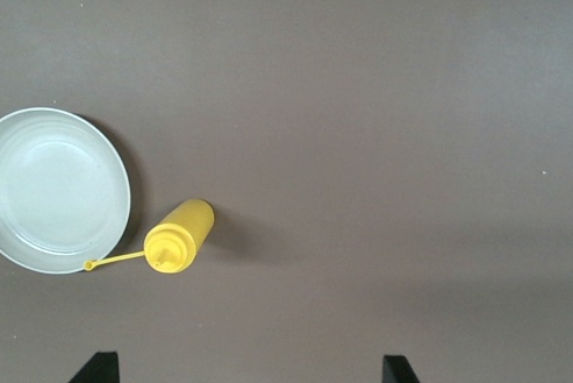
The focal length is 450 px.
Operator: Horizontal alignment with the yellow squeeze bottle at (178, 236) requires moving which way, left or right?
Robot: Left
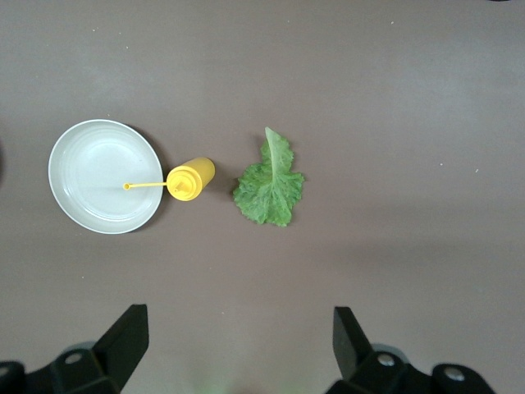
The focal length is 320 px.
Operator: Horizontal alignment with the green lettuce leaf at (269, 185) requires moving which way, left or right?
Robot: Right
